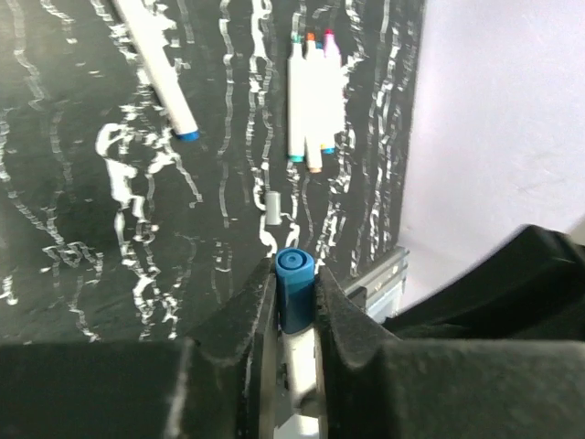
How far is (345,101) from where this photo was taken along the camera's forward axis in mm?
457

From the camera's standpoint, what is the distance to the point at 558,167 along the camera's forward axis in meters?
0.581

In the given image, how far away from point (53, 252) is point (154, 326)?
0.096 meters

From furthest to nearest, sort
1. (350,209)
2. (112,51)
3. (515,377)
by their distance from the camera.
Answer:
(350,209)
(112,51)
(515,377)

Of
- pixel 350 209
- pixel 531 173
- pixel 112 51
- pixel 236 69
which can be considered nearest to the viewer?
pixel 112 51

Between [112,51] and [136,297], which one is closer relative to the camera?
[112,51]

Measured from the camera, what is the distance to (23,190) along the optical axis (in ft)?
0.661

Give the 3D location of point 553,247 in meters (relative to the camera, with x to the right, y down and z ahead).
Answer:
(0.102, 0.011, 0.151)

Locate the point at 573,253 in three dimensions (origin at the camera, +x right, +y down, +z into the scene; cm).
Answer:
(11.1, 1.3, 15.1)

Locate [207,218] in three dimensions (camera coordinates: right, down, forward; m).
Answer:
(-0.067, -0.001, 0.311)

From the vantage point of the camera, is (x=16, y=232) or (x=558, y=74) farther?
(x=558, y=74)

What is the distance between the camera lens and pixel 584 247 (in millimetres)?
160

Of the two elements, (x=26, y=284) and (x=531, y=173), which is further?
(x=531, y=173)

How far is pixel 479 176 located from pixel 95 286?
602 mm

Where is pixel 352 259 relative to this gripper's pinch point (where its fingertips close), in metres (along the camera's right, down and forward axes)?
(0.084, 0.036, 0.408)

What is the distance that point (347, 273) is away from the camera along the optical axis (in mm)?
553

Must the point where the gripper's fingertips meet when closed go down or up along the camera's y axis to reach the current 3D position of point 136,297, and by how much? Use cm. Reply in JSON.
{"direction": "down", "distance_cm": 3.3}

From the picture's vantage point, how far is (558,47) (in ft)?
1.808

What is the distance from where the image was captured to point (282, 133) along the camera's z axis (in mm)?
371

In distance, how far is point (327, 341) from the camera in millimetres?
80

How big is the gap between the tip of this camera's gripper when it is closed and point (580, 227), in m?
0.125

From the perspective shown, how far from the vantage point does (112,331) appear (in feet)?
0.853

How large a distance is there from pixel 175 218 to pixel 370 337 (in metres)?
0.230

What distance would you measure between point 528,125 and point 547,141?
0.116 ft

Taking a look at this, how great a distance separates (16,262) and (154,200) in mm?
88

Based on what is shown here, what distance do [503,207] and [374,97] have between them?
0.988 feet

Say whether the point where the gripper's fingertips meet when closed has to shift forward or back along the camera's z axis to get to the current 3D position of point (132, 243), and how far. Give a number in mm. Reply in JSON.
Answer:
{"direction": "forward", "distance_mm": 111}
